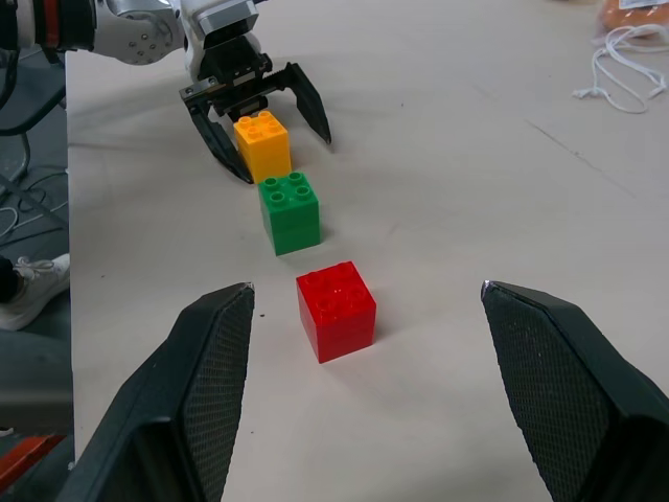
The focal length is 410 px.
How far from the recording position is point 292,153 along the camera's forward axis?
34.0cm

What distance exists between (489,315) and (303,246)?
0.574ft

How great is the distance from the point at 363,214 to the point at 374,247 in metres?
0.031

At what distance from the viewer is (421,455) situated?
17.6cm

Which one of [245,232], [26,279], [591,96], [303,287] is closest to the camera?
[303,287]

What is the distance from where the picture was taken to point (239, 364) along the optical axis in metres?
0.090

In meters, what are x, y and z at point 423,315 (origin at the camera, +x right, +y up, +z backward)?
(0.052, -0.036, -0.227)

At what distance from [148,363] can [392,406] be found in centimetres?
14.9

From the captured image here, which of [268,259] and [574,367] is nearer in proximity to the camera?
[574,367]

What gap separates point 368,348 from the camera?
0.701 feet

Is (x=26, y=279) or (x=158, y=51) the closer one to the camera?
(x=158, y=51)

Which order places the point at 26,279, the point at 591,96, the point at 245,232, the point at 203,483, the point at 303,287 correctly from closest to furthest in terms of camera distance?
1. the point at 203,483
2. the point at 303,287
3. the point at 245,232
4. the point at 591,96
5. the point at 26,279

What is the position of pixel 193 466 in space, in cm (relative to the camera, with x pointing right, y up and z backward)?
(-2.1, -3.3, -6.2)

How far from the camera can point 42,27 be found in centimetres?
29.6

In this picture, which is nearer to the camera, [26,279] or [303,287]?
[303,287]

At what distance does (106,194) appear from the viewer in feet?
1.007

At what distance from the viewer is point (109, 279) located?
10.04 inches

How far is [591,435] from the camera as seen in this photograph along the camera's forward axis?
0.063 meters

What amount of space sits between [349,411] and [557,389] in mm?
134

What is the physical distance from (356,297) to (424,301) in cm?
5.5

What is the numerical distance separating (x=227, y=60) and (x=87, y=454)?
12.09 inches

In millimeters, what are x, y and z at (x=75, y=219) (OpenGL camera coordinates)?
(-179, 21, -289)

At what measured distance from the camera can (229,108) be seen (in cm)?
33.0
